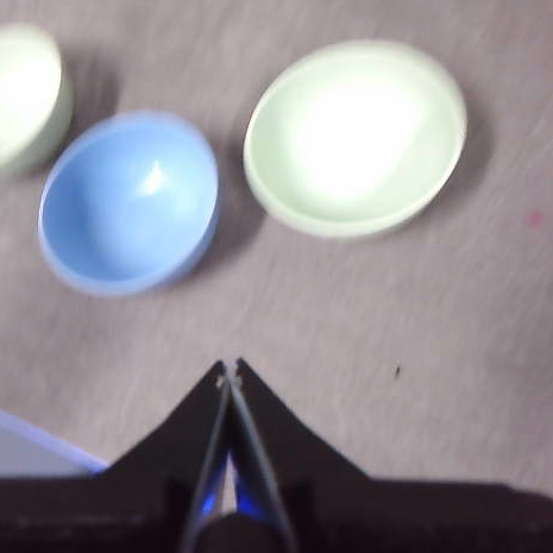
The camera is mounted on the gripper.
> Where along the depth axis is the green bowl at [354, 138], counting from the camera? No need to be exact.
About 16 inches.
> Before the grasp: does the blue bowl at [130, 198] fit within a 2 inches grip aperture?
no
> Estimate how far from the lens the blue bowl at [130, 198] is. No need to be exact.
17 inches from the camera.
